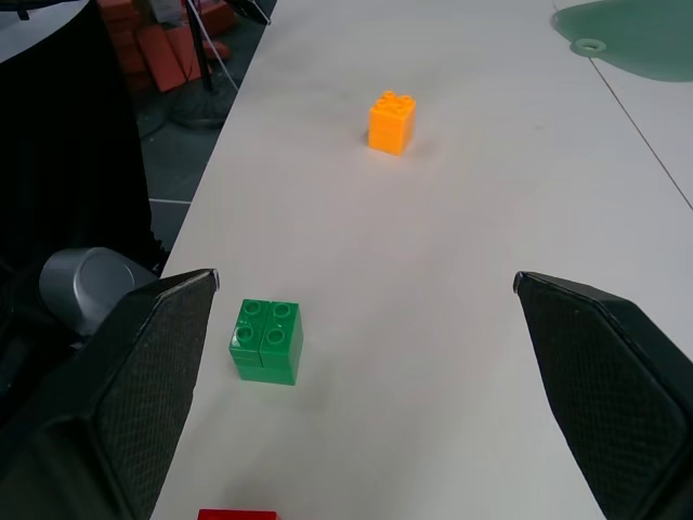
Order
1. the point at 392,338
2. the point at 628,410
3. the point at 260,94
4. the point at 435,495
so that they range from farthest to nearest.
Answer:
the point at 260,94 → the point at 392,338 → the point at 435,495 → the point at 628,410

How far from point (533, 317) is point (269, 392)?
6.78 inches

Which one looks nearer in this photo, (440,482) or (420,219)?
(440,482)

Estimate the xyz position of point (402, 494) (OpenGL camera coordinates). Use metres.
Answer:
(0.029, -0.109, -0.197)

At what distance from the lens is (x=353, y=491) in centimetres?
19.9

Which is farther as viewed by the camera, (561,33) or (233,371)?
(561,33)

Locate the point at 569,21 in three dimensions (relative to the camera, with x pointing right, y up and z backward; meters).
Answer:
(0.287, 0.300, -0.530)

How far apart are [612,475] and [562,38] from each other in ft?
1.874

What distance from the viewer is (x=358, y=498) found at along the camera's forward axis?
0.197 m

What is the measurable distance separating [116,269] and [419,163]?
322 mm

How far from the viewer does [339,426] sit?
220 millimetres

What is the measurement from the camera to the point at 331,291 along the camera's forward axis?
275mm

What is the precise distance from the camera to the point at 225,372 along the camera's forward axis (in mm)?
241

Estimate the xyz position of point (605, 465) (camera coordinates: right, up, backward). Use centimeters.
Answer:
(4.3, -3.3, -6.8)

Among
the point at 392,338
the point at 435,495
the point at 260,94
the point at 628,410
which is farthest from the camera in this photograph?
the point at 260,94

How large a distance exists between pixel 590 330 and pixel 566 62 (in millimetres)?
501

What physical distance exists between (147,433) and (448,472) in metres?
0.177

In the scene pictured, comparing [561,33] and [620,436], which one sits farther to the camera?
[561,33]

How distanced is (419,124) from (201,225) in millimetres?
218

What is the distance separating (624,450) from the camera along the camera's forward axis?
64mm

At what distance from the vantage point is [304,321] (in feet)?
0.860

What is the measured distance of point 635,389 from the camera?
0.062m

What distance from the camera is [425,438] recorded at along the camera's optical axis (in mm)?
214
